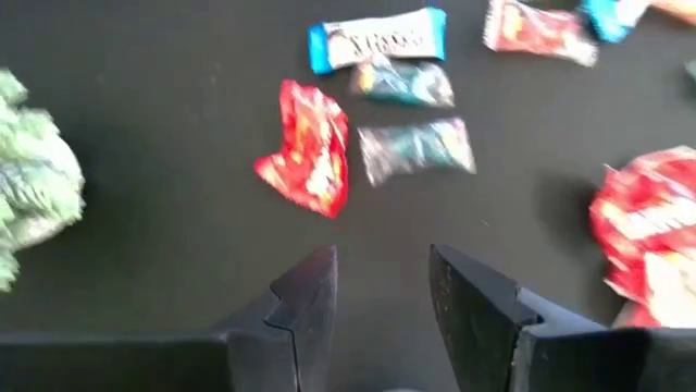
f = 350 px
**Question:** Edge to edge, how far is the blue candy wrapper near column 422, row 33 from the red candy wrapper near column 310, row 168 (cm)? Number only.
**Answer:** 1.3

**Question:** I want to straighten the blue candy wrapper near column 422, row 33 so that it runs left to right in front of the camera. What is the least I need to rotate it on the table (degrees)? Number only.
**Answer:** 6

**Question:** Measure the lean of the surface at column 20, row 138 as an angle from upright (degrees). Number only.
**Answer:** 7

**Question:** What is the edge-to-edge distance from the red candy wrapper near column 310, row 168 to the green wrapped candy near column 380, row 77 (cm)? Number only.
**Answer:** 1.6

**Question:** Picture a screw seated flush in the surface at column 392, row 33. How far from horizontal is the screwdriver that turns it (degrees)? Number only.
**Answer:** 81

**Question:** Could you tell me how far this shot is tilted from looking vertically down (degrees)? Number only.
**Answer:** 5

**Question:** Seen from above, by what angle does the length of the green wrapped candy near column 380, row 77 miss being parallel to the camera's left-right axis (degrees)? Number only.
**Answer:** 8

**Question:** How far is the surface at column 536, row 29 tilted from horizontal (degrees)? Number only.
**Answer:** 10

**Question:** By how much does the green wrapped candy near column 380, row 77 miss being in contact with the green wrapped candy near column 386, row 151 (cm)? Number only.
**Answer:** 1.0

